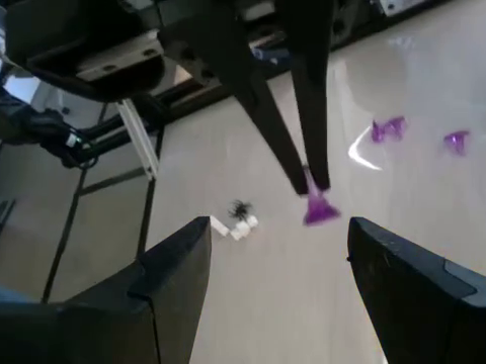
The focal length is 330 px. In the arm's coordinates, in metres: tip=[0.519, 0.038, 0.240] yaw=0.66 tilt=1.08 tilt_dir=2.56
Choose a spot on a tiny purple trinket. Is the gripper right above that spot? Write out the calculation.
Tiny purple trinket: at (322, 212)
Going straight down, the gripper lands at: (410, 343)
Error right in the image ≈ 0.007 m, ignoring height (the point only appears left of the landing spot because of the viewpoint)
Error up in the image ≈ 0.016 m
Image right, in the arm's axes = (cos(yaw), sin(yaw)) = (cos(0.66), sin(0.66)) = (0.790, 0.613)
Image up, in the arm's axes = (-sin(yaw), cos(yaw)) = (-0.613, 0.790)
Move = error right × image right + error up × image up = 0.007 × (0.790, 0.613) + 0.016 × (-0.613, 0.790) = (-0.004, 0.017) m
Target = tip + move = (0.519, 0.038) + (-0.004, 0.017) = (0.515, 0.055) m
Length of the move = √((-0.004)² + 0.017²) = 0.017 m
Lined up (within 0.02 m)? 0.017 < 0.02, so yes
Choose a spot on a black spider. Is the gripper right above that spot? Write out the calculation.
Black spider: at (239, 212)
Going straight down, the gripper lands at: (410, 343)
Error right in the image ≈ -0.165 m
Error up in the image ≈ 0.165 m
Image right, in the arm's axes = (cos(yaw), sin(yaw)) = (cos(0.66), sin(0.66)) = (0.790, 0.613)
Image up, in the arm's axes = (-sin(yaw), cos(yaw)) = (-0.613, 0.790)
Move = error right × image right + error up × image up = -0.165 × (0.790, 0.613) + 0.165 × (-0.613, 0.790) = (-0.231, 0.029) m
Target = tip + move = (0.519, 0.038) + (-0.231, 0.029) = (0.288, 0.067) m
Length of the move = √((-0.231)² + 0.029²) = 0.233 m
Lined up (within 0.02 m)? 0.233 ≥ 0.02, so no
